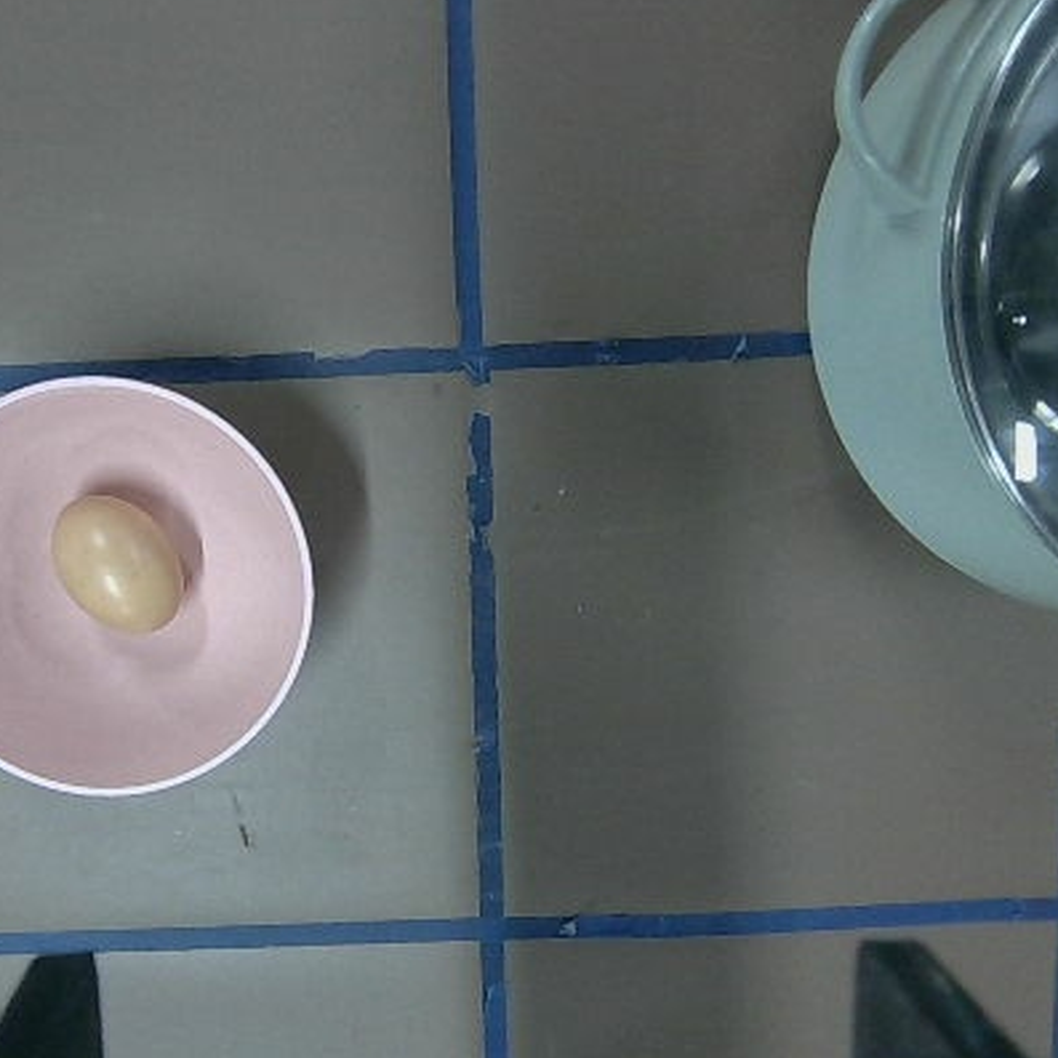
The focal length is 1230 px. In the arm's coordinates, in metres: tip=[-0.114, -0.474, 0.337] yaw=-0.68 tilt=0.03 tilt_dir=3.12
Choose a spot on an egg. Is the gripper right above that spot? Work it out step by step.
Egg: at (113, 558)
Where the gripper would land: (426, 572)
Error right in the picture ≈ -0.119 m
Error up in the picture ≈ 0.010 m
Picture right, in the arm's axes = (cos(yaw), sin(yaw)) = (cos(-0.68), sin(-0.68)) = (0.778, -0.629)
Picture up, in the arm's axes = (-sin(yaw), cos(yaw)) = (0.629, 0.778)
Move = error right × picture right + error up × picture up = -0.119 × (0.778, -0.629) + 0.010 × (0.629, 0.778) = (-0.086, 0.083) m
Goal = tip + move = (-0.114, -0.474) + (-0.086, 0.083) = (-0.200, -0.391) m
Distance to move = √((-0.086)² + 0.083²) = 0.120 m
Lined up (within 0.02 m)? 0.120 ≥ 0.02, so no
